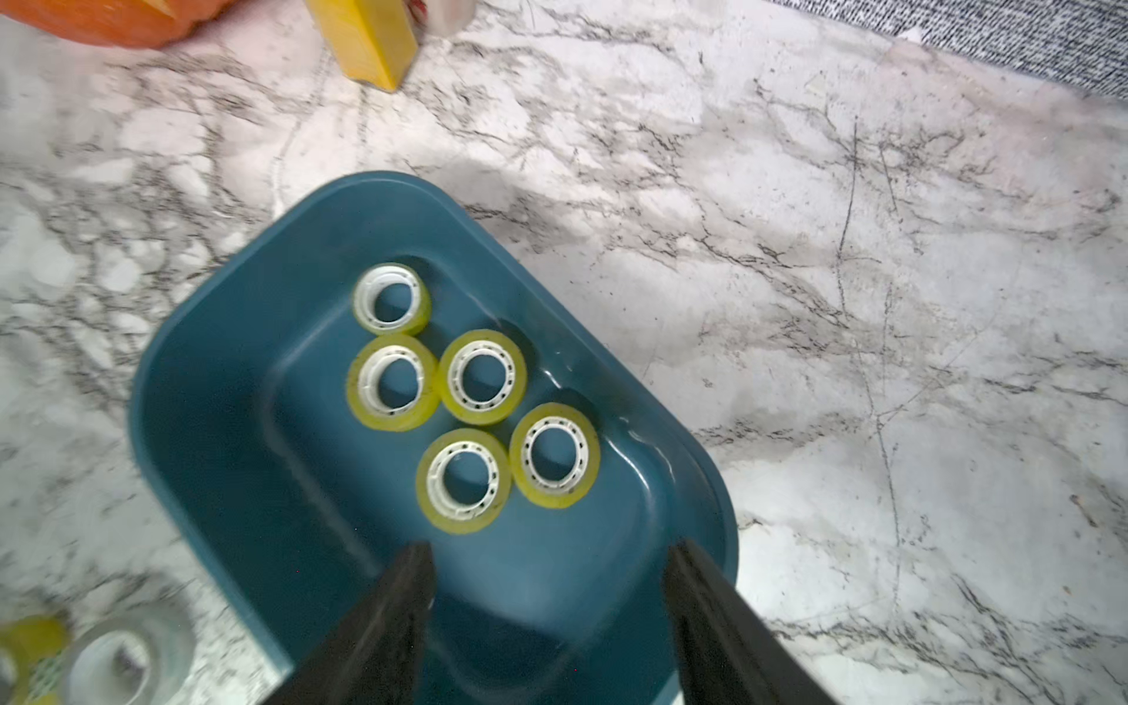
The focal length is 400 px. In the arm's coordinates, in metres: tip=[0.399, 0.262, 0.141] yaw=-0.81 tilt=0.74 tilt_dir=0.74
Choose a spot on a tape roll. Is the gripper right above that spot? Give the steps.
Tape roll: pixel (550, 493)
Spot straight below the gripper: (548, 512)
Error right in the image ~ 0.001 m
Error up in the image ~ 0.010 m
Image right, in the arm's axes = (cos(yaw), sin(yaw)) = (cos(-0.81), sin(-0.81)) = (0.689, -0.724)
Image up, in the arm's axes = (-sin(yaw), cos(yaw)) = (0.724, 0.689)
Move = error right * image right + error up * image up = 0.001 * (0.689, -0.724) + 0.010 * (0.724, 0.689) = (0.008, 0.006) m
Target = tip + move = (0.399, 0.262) + (0.008, 0.006) = (0.407, 0.268) m
Length of the move = sqrt(0.008**2 + 0.006**2) = 0.010 m
Lined up (within 0.02 m)? 0.010 < 0.02, so yes
